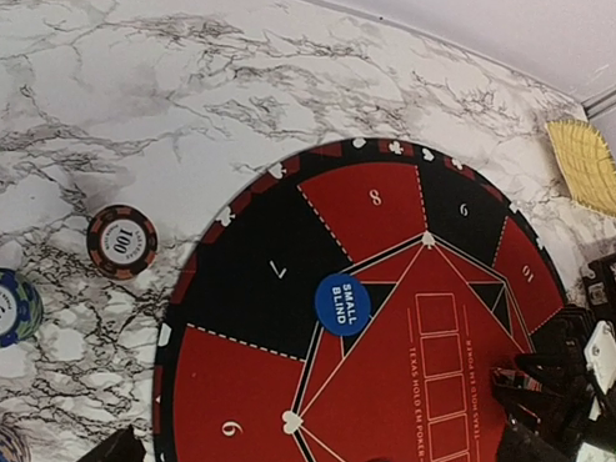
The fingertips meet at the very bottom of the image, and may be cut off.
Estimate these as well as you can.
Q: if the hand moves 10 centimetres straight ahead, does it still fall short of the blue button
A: Yep
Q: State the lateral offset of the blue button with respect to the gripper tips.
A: Right 1.9 centimetres
